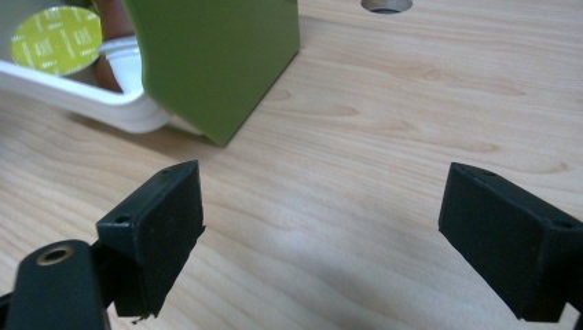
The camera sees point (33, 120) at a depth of 222 mm.
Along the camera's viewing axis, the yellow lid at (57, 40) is 179 mm out.
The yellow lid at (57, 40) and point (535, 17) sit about 360 mm from each other.
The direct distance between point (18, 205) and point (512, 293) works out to 235 mm.
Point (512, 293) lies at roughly 67 mm from the camera.
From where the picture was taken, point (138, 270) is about 62 mm away.
